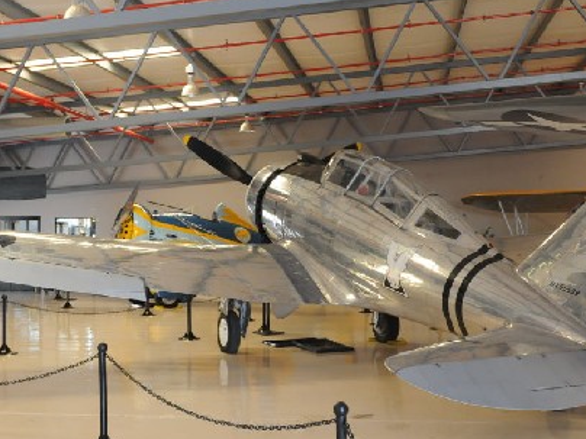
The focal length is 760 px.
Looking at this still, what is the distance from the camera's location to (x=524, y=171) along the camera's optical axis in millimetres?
20564

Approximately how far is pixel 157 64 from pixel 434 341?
753 cm

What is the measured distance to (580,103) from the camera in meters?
3.61

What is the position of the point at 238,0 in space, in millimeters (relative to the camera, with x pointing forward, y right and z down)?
(6381, -450, -1819)

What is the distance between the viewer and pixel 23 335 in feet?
40.0

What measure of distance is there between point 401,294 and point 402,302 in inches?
2.6

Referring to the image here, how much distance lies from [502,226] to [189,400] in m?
15.1

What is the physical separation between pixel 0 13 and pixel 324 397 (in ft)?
23.1

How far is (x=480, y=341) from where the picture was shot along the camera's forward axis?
187 inches

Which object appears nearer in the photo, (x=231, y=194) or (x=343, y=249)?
(x=343, y=249)

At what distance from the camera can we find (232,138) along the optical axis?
2221 centimetres

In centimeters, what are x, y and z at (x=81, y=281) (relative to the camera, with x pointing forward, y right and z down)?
(768, -213, 63)

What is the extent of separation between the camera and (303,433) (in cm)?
557

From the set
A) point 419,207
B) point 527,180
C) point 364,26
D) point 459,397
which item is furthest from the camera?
point 527,180

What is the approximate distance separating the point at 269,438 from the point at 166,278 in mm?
2917

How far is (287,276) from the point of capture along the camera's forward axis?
8457 mm

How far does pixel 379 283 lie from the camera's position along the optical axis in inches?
281

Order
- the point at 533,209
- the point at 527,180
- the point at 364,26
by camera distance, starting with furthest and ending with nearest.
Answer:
the point at 527,180 → the point at 533,209 → the point at 364,26

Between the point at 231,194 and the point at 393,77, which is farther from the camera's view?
the point at 231,194

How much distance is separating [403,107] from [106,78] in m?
8.84

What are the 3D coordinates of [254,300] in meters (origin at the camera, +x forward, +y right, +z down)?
(8.04, -0.41, 0.86)

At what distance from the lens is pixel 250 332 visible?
40.2 feet

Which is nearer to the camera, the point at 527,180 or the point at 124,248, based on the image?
the point at 124,248
